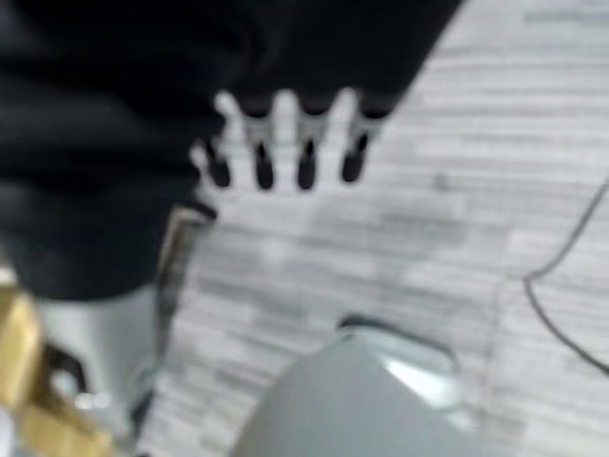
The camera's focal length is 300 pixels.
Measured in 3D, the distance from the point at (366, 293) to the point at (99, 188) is 56.2 cm.
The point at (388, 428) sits 15.8 cm from the camera.
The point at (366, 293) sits 58.7 cm from the camera.
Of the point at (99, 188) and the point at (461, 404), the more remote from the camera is the point at (461, 404).
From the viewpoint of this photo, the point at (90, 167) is 7.0 cm away.
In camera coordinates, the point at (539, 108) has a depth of 56.7 cm.
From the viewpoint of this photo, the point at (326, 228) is 64.7 cm away.
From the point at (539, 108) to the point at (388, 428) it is 68.3 cm.
